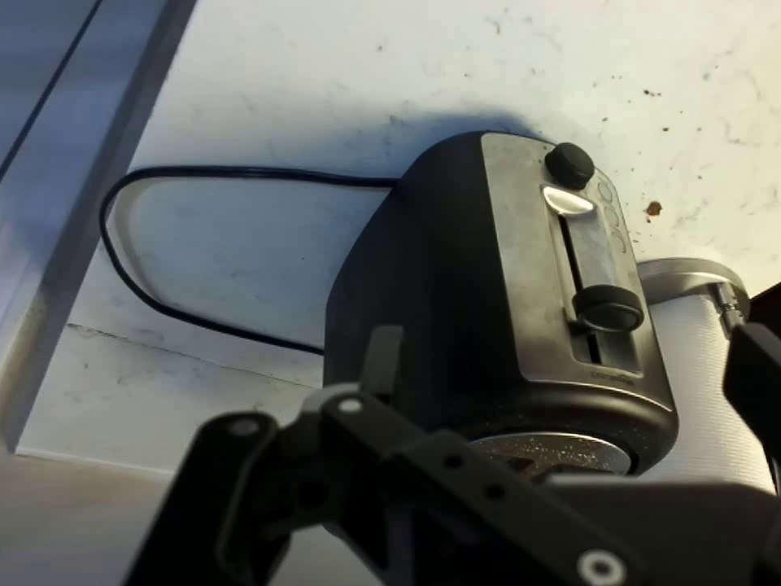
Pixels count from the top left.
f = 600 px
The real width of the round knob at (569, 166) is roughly 1.1 in.
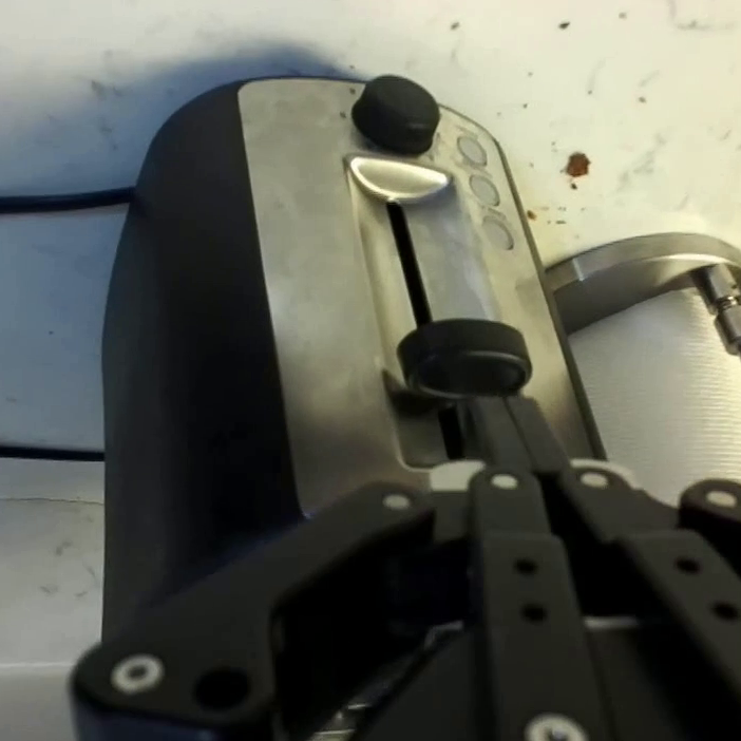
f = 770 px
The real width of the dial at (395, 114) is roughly 1.1 in.
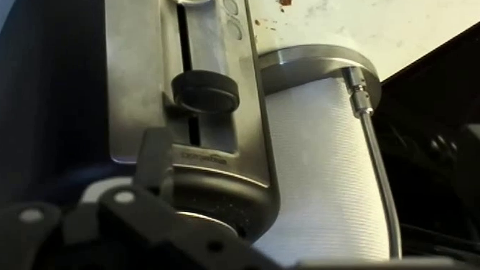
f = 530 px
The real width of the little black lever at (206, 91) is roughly 0.9 in.
